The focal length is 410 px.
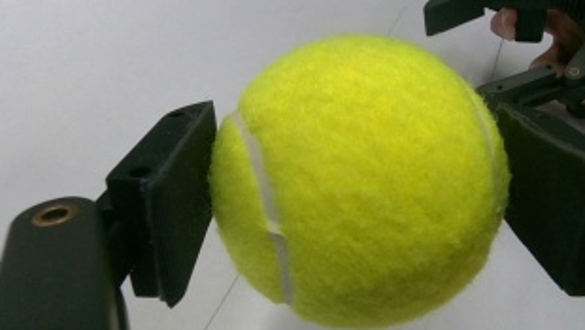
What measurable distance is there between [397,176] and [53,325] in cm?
4.9

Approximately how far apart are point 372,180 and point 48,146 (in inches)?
8.37

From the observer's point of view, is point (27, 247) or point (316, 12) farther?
point (316, 12)

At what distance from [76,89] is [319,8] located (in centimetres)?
19.9

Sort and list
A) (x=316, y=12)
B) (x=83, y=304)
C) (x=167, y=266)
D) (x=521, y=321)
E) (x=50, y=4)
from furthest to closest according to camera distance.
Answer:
(x=316, y=12), (x=50, y=4), (x=521, y=321), (x=167, y=266), (x=83, y=304)

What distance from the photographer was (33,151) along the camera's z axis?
8.63 inches

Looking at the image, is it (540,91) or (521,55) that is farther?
(521,55)

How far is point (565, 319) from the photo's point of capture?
0.207 m

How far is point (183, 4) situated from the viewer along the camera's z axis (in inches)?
12.46

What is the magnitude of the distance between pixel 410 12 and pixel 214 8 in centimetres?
17.6

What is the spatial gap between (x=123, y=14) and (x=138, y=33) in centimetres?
2.3

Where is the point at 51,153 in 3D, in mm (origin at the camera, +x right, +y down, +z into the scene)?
(-122, -6, 220)

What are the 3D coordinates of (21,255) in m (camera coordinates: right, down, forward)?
(-0.040, 0.014, 0.065)

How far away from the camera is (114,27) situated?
11.29 inches

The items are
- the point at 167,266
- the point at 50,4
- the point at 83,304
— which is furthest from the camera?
the point at 50,4

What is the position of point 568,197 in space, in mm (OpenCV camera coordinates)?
(53, 6, 74)

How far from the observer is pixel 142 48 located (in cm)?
27.9

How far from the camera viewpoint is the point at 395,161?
0.201 feet

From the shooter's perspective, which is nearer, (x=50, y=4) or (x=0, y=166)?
(x=0, y=166)

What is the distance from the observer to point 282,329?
0.605ft

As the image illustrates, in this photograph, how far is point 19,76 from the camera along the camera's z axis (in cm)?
24.8

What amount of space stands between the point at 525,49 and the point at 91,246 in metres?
0.402

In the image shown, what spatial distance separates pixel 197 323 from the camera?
181 mm
